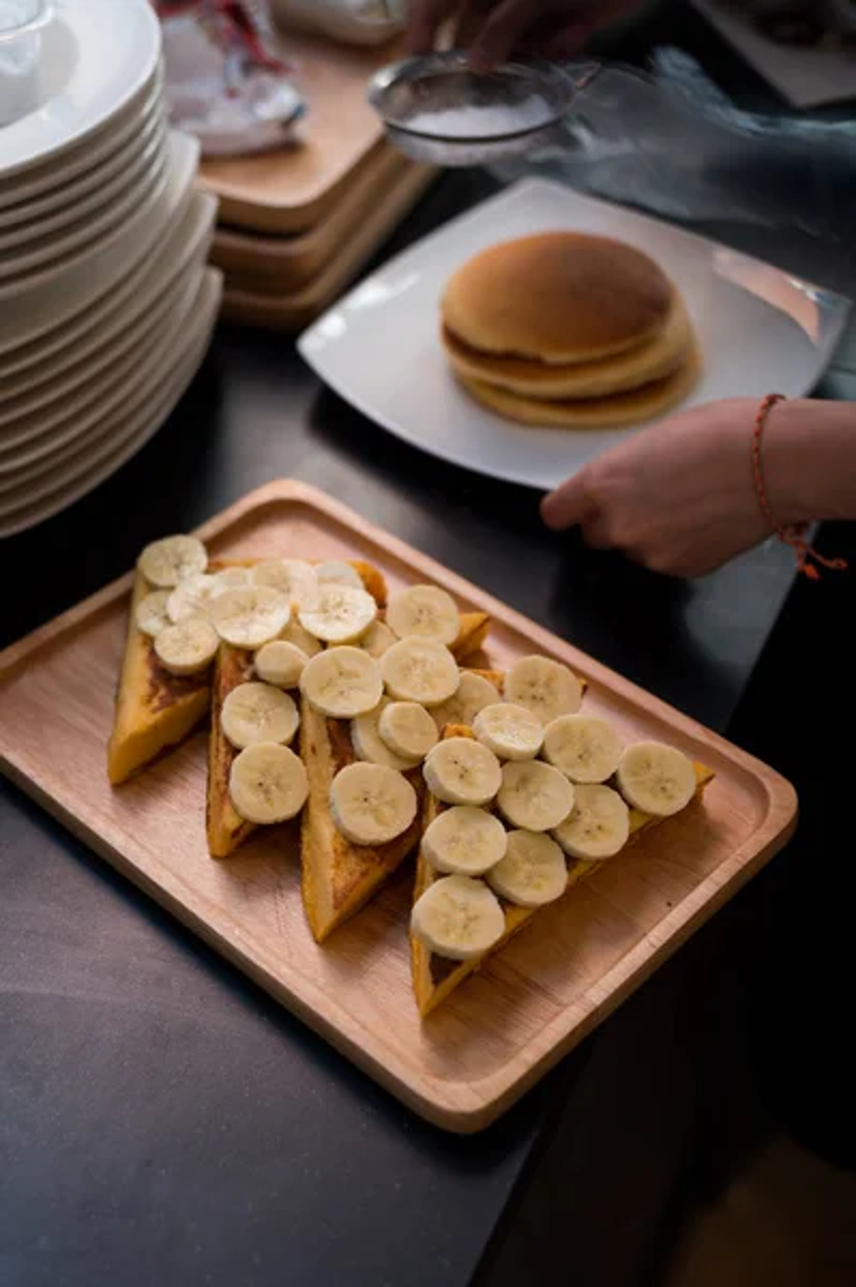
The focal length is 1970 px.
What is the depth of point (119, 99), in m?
0.74
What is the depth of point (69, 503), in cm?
83.9
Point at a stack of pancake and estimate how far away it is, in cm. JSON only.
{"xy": [569, 333], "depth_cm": 86.7}
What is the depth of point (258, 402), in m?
0.92
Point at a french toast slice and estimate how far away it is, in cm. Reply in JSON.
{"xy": [515, 916], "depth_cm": 69.2}
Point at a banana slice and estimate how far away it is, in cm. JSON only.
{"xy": [458, 919], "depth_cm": 67.9}
